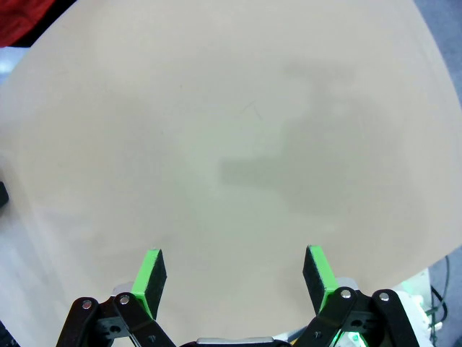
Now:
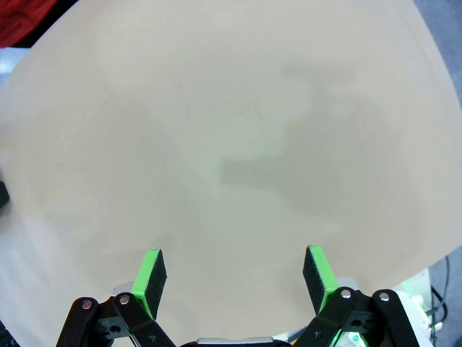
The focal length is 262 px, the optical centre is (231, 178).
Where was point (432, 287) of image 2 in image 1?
[432, 287]
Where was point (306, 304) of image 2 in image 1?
[306, 304]
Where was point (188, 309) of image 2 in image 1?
[188, 309]
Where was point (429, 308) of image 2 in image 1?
[429, 308]
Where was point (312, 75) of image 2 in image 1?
[311, 74]
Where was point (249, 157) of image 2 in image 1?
[248, 157]
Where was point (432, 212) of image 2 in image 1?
[431, 212]
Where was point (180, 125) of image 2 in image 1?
[180, 124]
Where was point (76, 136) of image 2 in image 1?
[75, 136]
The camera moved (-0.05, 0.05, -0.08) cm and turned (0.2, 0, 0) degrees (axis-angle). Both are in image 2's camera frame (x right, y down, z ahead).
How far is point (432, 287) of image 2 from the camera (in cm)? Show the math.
In image 1: (432, 287)
Lens distortion: too large to triangulate
Depth ~ 41.5 cm
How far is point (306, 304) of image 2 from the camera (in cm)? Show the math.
In image 1: (306, 304)
Lens distortion: too large to triangulate
Depth ~ 33.0 cm
